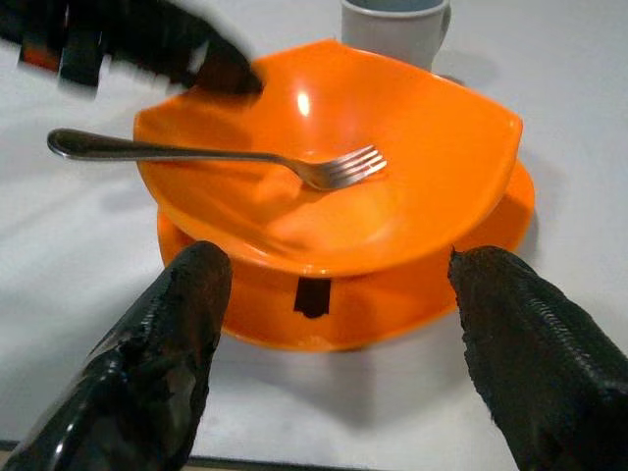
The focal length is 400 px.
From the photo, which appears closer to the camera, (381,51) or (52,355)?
(52,355)

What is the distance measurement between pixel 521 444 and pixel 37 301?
0.728 ft

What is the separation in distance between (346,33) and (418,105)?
82 mm

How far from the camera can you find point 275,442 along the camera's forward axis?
154 mm

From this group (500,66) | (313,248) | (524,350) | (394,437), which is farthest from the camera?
(500,66)

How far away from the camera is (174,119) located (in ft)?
0.716

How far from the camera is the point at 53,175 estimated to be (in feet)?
0.897

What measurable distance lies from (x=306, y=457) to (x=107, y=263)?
146 millimetres

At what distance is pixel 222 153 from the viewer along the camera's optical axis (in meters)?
0.217

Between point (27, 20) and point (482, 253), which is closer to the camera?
point (482, 253)

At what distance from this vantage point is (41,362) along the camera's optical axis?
18.0 cm

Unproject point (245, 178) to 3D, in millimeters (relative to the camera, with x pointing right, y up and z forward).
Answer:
(-42, 32, 245)

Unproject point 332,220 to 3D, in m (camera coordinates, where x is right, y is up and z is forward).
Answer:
(0.011, 0.006, 0.235)

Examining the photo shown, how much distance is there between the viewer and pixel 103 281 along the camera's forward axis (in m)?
0.211

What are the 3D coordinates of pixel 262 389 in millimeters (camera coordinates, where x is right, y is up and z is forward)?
(-22, -67, 169)

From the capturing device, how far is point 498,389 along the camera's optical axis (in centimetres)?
7.9

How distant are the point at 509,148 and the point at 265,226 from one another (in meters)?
0.133

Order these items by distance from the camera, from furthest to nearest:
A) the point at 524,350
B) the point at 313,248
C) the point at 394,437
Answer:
the point at 313,248 > the point at 394,437 > the point at 524,350

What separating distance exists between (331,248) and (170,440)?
0.161 m

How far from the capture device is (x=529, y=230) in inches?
8.88

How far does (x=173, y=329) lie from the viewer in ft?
0.219

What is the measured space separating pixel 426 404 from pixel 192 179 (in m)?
0.156
